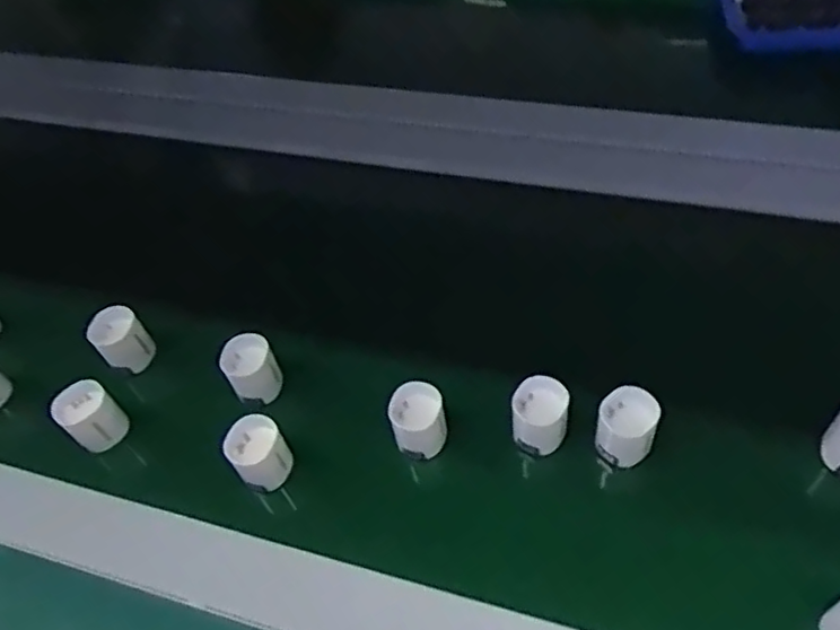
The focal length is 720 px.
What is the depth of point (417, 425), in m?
0.396
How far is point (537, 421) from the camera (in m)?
0.392
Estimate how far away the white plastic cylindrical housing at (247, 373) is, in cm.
44.6
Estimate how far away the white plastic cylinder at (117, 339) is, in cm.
46.8
